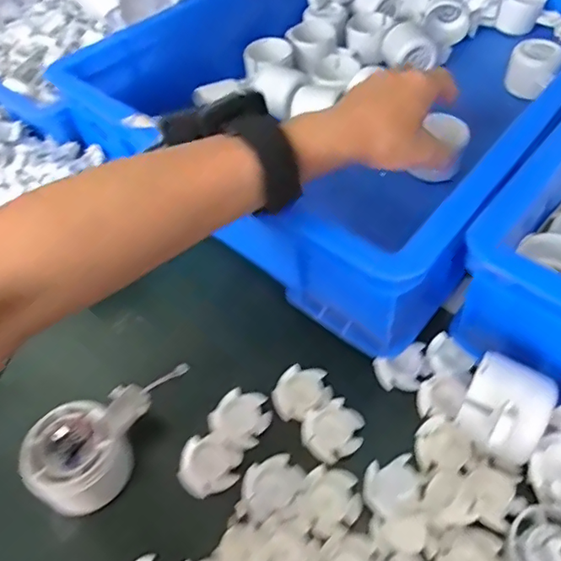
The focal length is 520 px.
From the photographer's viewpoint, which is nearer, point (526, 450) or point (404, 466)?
point (526, 450)

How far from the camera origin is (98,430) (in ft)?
1.154

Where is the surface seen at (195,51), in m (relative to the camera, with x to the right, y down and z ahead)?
(-0.101, -0.274, 0.598)

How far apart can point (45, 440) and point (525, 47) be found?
24.15 inches

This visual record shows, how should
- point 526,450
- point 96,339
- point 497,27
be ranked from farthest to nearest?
point 497,27
point 96,339
point 526,450

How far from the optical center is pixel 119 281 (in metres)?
0.270

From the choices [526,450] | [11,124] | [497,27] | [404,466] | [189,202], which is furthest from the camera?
[497,27]

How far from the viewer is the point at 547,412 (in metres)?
0.317

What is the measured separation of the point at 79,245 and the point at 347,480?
24.0cm

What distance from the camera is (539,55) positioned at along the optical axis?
0.567 m

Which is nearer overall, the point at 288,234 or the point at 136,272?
the point at 136,272

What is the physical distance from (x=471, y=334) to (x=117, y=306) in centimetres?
29.5

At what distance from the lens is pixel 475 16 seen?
648 mm

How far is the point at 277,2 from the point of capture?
64.3 centimetres

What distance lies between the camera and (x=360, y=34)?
629mm

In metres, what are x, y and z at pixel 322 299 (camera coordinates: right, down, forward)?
(0.035, 0.014, 0.425)

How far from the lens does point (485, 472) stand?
0.347 meters

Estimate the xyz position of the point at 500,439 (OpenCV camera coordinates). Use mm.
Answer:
(125, 90, 299)

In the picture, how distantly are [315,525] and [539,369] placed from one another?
18.8 centimetres

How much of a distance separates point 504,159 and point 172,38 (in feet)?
1.266

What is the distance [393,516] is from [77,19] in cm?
62.2

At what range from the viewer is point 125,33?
520 mm

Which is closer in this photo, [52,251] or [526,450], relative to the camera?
[52,251]
